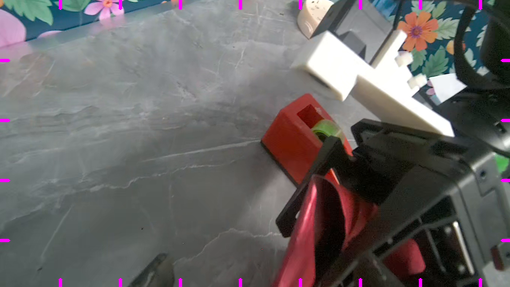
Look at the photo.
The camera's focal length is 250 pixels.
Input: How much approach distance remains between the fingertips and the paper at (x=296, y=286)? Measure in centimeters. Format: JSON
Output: {"value_cm": 1.2}
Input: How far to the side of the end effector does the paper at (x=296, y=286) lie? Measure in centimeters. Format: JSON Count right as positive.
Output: {"right_cm": 1.4}
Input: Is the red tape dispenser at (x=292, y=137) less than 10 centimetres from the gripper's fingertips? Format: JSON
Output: {"value": false}
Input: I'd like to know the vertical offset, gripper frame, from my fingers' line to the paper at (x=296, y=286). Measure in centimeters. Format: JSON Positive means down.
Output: {"down_cm": 2.9}
